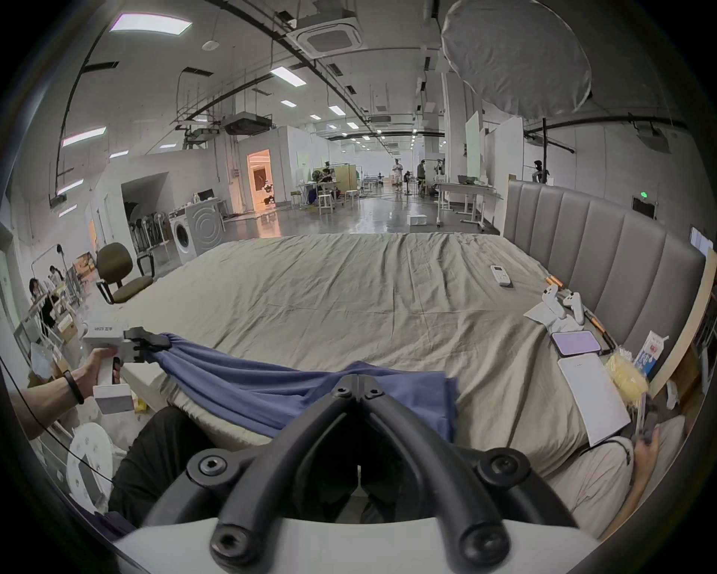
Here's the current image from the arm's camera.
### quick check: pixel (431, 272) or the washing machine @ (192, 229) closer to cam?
Pixel (431, 272)

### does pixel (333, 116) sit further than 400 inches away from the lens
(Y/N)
N

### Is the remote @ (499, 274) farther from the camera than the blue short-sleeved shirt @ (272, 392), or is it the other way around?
The remote

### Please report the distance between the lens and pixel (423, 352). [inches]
15.8 inches

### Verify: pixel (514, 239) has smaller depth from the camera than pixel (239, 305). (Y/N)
N

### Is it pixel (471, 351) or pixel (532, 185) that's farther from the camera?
Pixel (532, 185)

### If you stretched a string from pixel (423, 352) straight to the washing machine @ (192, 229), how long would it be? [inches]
115.5 inches

